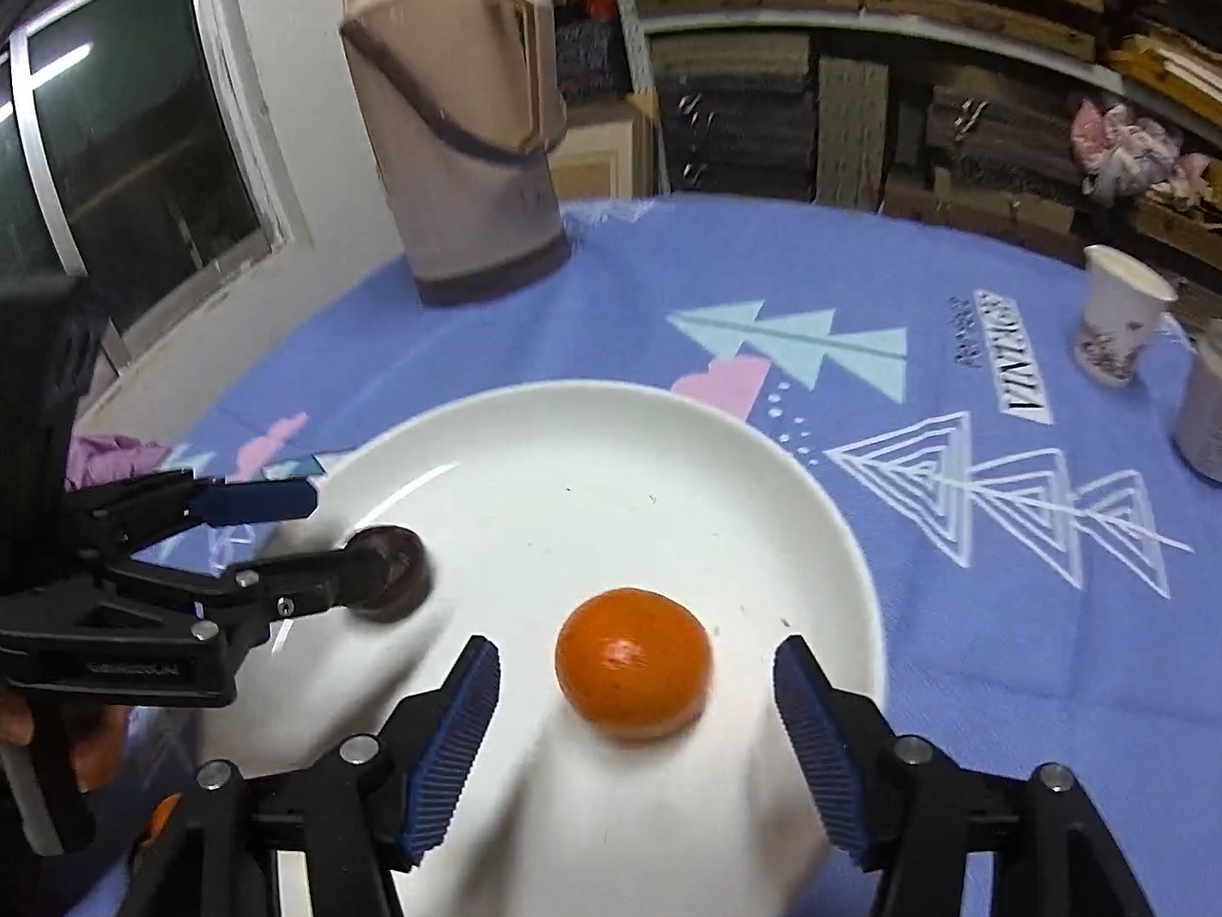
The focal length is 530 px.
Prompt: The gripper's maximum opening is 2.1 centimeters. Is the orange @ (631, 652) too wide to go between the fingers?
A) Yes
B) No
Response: A

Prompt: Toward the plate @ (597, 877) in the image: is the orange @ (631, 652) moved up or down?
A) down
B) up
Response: A

